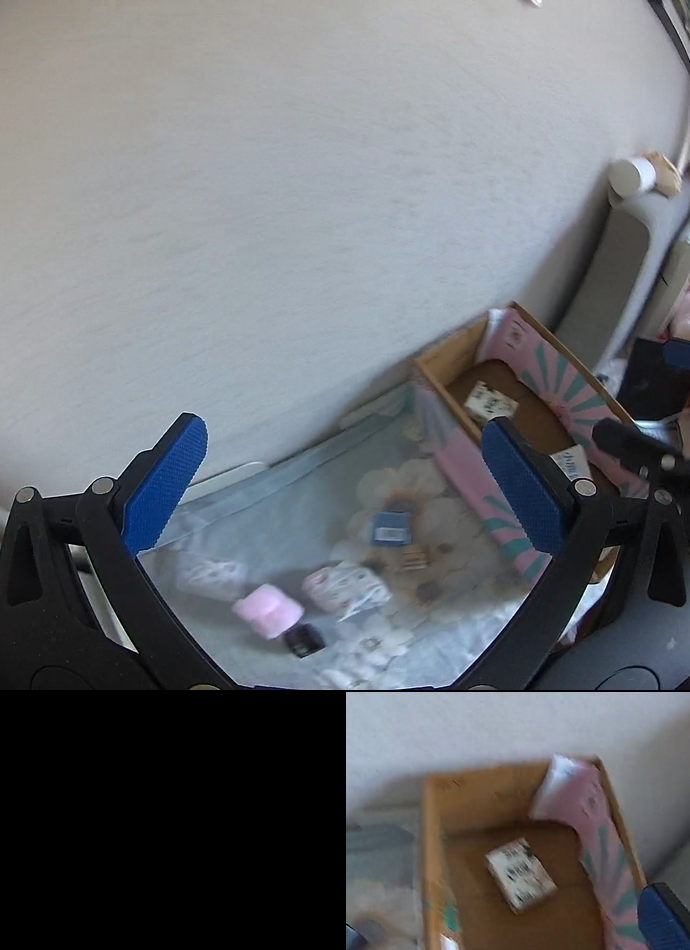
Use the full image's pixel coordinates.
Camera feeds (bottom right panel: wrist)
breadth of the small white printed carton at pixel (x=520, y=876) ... 4.6 cm
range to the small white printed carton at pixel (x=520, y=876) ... 32.3 cm
